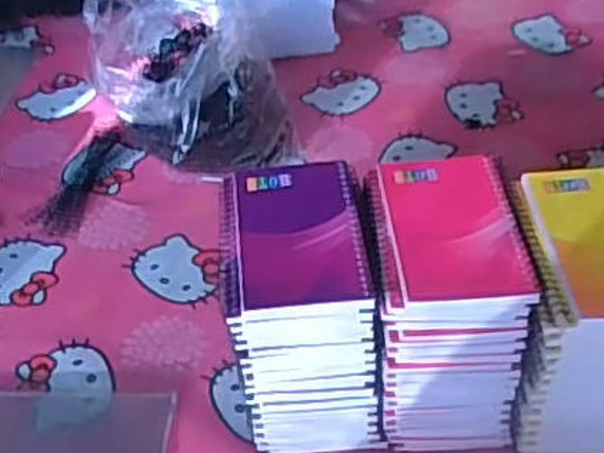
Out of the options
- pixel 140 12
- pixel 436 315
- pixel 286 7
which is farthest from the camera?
pixel 286 7

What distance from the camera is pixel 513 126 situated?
36.49 inches

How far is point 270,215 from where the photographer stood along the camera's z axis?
1.899ft

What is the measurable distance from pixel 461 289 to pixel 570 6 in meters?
0.71

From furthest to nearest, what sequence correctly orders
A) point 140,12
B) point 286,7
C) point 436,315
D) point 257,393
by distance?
point 286,7
point 140,12
point 257,393
point 436,315

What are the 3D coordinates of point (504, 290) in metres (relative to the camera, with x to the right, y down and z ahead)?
(0.122, 0.039, 0.524)

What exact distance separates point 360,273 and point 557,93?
52.8cm

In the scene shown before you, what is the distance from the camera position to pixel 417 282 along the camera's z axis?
52.7 cm

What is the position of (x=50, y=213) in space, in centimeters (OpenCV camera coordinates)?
(-24.4, -1.2, 83.5)

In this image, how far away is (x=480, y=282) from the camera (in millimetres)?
527

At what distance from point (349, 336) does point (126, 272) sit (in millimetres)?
300

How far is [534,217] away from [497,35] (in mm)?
548

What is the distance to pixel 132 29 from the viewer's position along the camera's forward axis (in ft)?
2.66

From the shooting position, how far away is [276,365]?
563 mm

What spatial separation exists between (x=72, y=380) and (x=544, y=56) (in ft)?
2.18

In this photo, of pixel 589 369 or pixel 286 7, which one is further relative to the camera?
pixel 286 7

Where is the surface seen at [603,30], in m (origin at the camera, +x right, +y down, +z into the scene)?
(0.368, -0.239, 1.066)

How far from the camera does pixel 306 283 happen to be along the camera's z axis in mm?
533

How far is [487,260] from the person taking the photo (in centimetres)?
53.8

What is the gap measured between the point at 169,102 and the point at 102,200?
15.6 centimetres

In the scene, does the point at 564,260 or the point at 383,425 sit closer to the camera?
the point at 564,260

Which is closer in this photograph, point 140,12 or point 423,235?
point 423,235

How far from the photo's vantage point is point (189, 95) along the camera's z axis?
75.1cm
